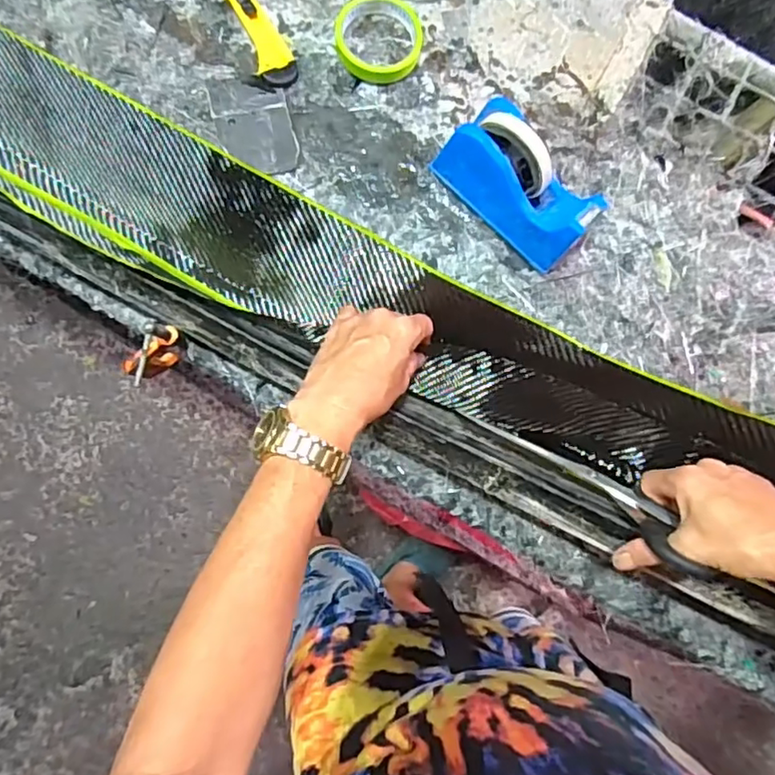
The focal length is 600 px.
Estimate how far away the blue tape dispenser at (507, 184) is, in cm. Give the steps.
Edge pixels: (458, 126), (577, 243)
Actual size ≈ 15.9 cm
Size in pixels = √((577 − 458)² + (243 − 126)²) = 167 px
Depth = focal length × actual size ÷ size in pixels = 600 × 15.9 ÷ 167 = 57.1 cm
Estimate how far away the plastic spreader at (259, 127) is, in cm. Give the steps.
Edge pixels: (255, 86), (255, 168)
Actual size ≈ 8.3 cm
Size in pixels = 168 − 86 = 82 px
Depth = focal length × actual size ÷ size in pixels = 600 × 8.3 ÷ 82 = 60.7 cm
